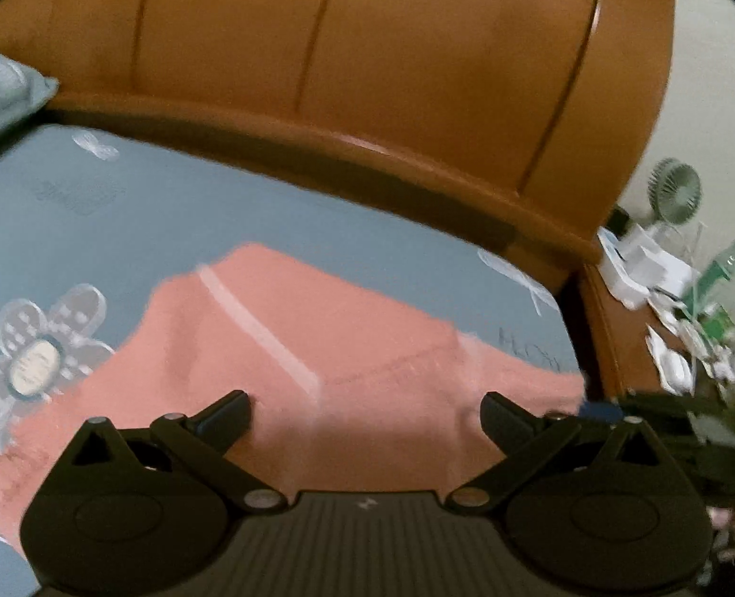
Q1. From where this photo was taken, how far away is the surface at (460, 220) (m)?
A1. 0.368 meters

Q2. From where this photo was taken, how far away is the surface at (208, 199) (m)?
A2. 0.316 meters

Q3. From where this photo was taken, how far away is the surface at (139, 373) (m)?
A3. 0.151 meters

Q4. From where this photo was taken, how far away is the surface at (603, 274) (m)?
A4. 0.367 meters

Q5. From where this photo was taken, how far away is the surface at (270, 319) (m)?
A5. 0.186 meters

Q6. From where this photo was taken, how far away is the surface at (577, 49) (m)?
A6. 0.233 meters

